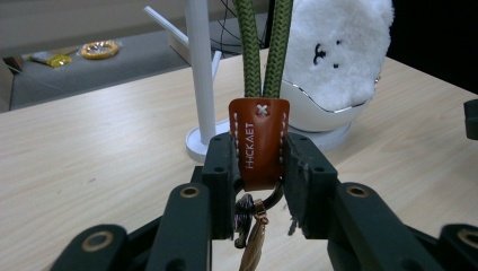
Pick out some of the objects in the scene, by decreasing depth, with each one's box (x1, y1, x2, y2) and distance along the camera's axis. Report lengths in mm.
- yellow tape roll: [81, 41, 118, 60], 1972 mm
- yellow plastic package: [30, 52, 72, 68], 1807 mm
- white round base: [289, 123, 352, 151], 320 mm
- white round base: [186, 120, 230, 163], 299 mm
- white plush toy: [283, 0, 393, 113], 284 mm
- white plastic stand: [144, 0, 229, 163], 208 mm

